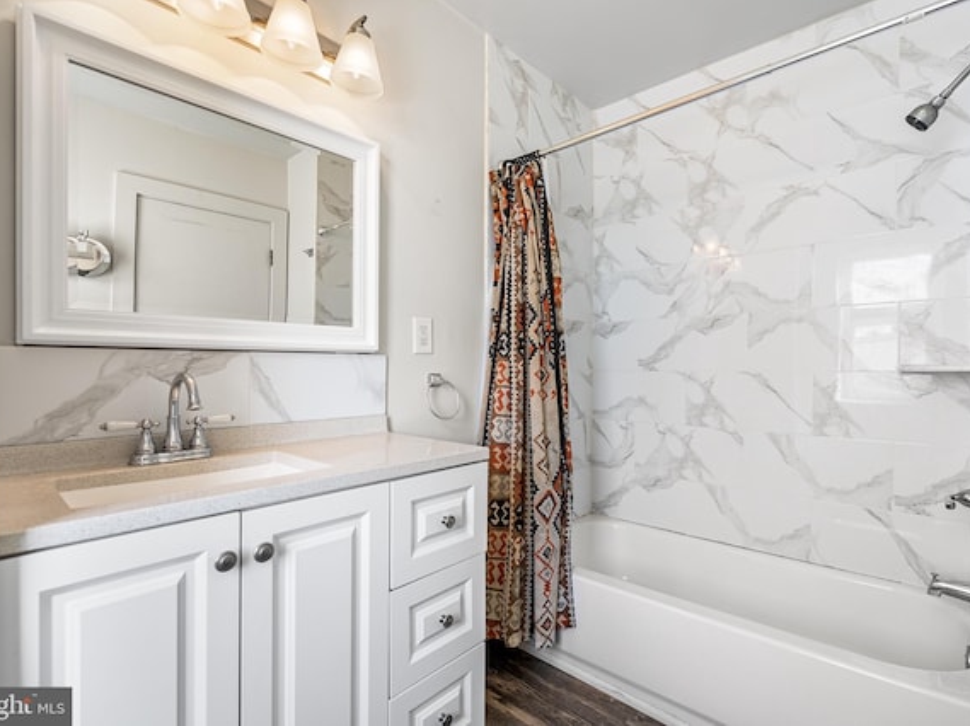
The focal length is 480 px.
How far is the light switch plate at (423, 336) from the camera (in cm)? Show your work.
Opposite edges: (422, 317), (422, 354)
Actual size ≈ 13.7 cm
Apparent size = 354 - 317 = 37 px
Distance = focal length * actual size / apparent size = 480 * 13.7 / 37 = 177.7 cm
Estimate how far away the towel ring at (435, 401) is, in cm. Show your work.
Opposite edges: (441, 373), (441, 420)
Actual size ≈ 17.4 cm
Apparent size = 420 - 373 = 47 px
Distance = focal length * actual size / apparent size = 480 * 17.4 / 47 = 177.7 cm
